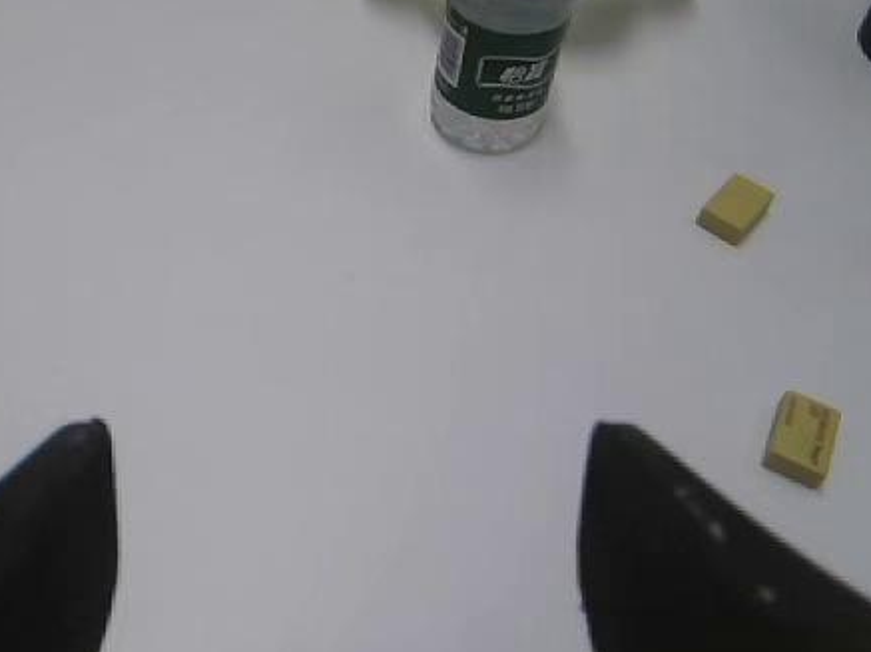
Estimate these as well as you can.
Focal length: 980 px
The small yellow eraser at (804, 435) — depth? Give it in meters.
0.384 meters
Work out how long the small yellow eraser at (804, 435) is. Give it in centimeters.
3.3 centimeters
